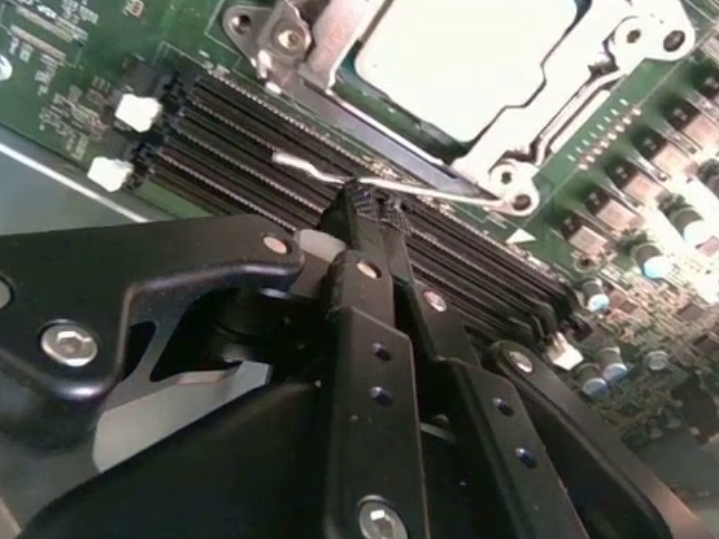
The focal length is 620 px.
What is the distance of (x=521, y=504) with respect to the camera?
7.5cm

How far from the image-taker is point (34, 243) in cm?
7.9

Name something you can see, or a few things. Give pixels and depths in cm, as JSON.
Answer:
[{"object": "motherboard", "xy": [107, 31], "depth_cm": 15.5}, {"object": "cpu", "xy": [470, 22], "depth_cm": 14.8}]

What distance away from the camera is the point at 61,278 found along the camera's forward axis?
0.250ft

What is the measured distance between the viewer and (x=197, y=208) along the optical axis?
0.608 feet

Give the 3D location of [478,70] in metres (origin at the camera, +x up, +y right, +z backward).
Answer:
(0.050, 0.029, -0.154)

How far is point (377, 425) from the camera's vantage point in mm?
77

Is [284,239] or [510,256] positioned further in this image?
[510,256]

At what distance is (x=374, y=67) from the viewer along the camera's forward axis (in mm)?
153

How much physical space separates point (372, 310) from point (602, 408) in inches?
6.45

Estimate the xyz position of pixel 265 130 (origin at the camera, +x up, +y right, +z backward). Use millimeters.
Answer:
(38, -26, -168)

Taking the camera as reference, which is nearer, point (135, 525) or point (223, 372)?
point (135, 525)

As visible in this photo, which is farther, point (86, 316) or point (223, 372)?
point (223, 372)

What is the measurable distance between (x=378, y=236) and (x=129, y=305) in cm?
7.1

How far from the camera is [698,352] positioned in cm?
22.0

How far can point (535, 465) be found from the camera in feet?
0.279

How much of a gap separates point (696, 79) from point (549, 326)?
8.2 cm
